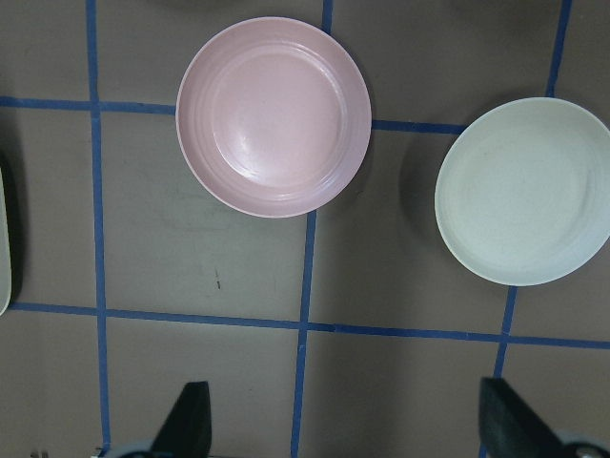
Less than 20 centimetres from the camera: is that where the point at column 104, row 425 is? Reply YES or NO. NO
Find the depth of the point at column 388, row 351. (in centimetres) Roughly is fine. It's about 53 centimetres away.
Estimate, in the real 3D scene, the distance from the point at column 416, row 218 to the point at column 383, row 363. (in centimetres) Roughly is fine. 18 centimetres or so.
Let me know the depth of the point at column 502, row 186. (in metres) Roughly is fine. It's roughly 0.48 metres from the lens.
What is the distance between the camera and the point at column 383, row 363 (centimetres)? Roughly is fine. About 53 centimetres from the camera.
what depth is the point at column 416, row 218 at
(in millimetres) The point at column 416, row 218 sits about 494 millimetres away.
